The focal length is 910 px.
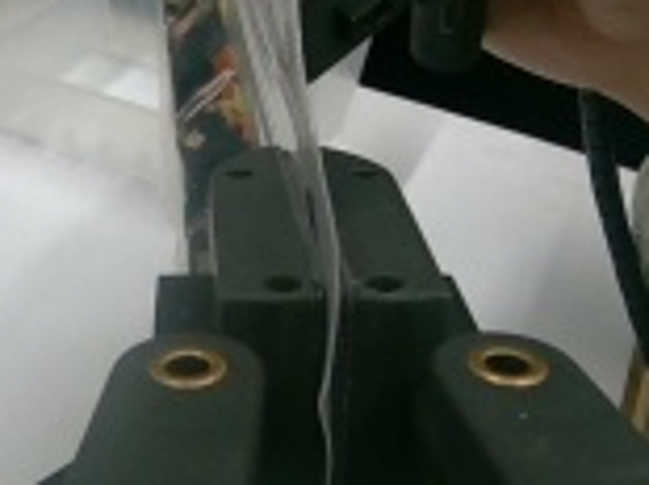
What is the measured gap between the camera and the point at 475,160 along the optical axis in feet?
1.927

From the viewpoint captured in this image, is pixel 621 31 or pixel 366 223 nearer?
pixel 366 223

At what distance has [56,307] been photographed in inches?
17.00

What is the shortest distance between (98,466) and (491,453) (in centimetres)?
2.8

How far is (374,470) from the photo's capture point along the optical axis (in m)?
0.088

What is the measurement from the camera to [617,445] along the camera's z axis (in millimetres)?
69

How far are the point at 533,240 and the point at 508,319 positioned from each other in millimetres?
75

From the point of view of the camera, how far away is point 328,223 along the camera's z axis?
0.101 m

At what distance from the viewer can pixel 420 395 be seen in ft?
0.262

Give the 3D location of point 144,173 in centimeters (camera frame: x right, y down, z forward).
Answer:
(-10.5, -4.0, 51.8)

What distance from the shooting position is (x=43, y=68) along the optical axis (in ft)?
1.870

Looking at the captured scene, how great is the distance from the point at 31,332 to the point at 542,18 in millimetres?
265

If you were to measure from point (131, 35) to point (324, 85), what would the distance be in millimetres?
184

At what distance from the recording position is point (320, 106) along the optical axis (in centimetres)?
51.5

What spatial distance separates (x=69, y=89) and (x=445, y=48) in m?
0.269

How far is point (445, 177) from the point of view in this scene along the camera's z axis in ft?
1.863

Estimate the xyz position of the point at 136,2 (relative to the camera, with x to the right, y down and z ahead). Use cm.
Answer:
(-12.9, -16.3, 60.9)

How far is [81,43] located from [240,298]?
0.553 m

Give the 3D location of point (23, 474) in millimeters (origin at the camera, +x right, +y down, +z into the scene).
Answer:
(-122, 94, 354)
